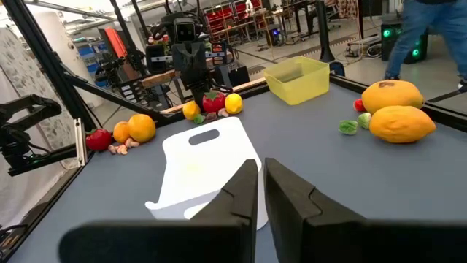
**Question:** If the orange fruit at pixel (141,124) and the yellow lemon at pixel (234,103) swapped places, which way would the yellow lemon have to move across the image, right or left?
**Answer:** left

**Question:** If the orange fruit at pixel (141,124) is struck on the side facing toward the yellow lemon, which way does it get knocked from the camera's view, right or left?
**Answer:** left

